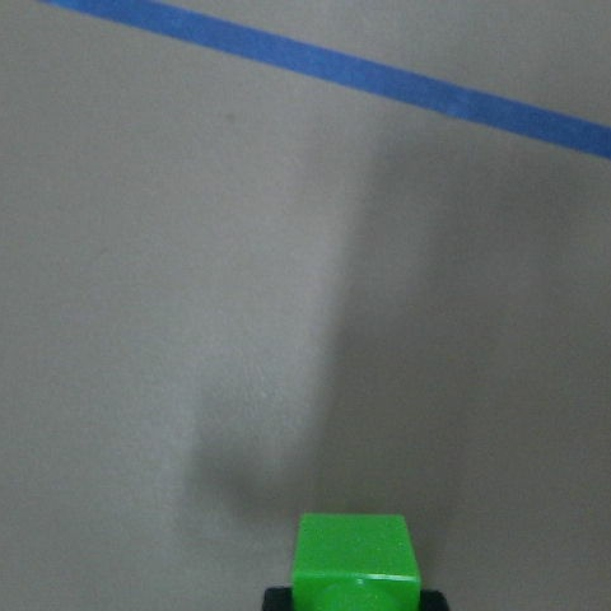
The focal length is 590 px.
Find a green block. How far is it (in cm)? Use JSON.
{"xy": [353, 565], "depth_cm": 14.7}
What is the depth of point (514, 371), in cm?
18.9
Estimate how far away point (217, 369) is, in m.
0.190
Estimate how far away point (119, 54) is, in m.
0.192
